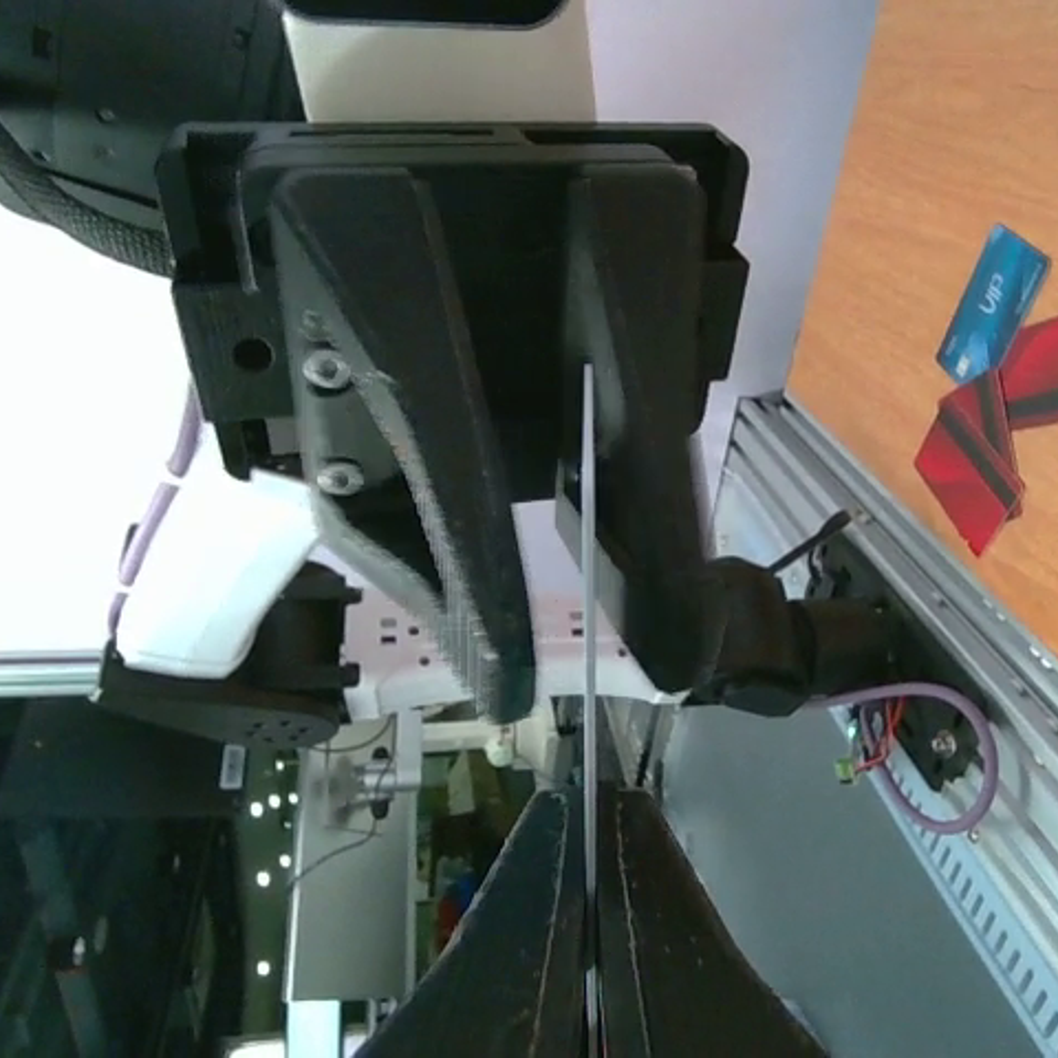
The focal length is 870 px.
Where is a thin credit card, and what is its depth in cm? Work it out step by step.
Location: (1012, 270)
Endpoints: (955, 381), (1025, 241)
Apparent size = √((1025 - 955)² + (381 - 241)²) = 157 px
Real size ≈ 8.4 cm
Distance = focal length · real size / apparent size = 870 · 8.4 / 157 = 46.5 cm
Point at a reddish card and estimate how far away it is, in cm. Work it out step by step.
Location: (1037, 373)
Endpoints: (1035, 325), (1035, 426)
Apparent size = 426 - 325 = 101 px
Real size ≈ 5.2 cm
Distance = focal length · real size / apparent size = 870 · 5.2 / 101 = 44.8 cm
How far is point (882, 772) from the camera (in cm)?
52.1
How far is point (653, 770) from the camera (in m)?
1.034
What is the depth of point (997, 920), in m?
0.458
